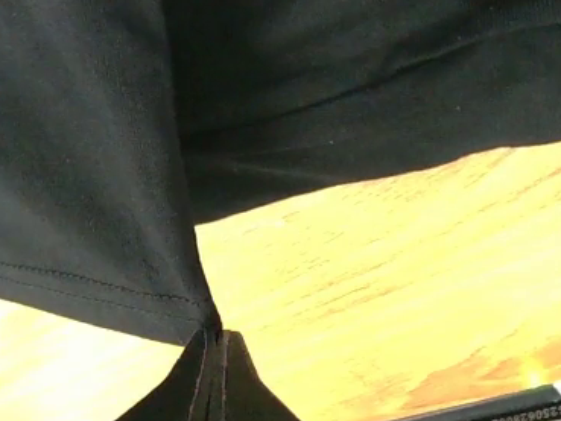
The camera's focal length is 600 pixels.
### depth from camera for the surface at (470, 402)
25.2 centimetres

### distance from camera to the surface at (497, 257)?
19.7 centimetres

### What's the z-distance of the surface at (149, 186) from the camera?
18.1 centimetres

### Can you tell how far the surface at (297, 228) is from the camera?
20.1 centimetres

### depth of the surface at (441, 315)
21.9 centimetres

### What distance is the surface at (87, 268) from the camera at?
21.4 centimetres

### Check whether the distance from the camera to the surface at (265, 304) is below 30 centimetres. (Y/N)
Y

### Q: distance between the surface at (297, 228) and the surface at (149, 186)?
5.1 centimetres

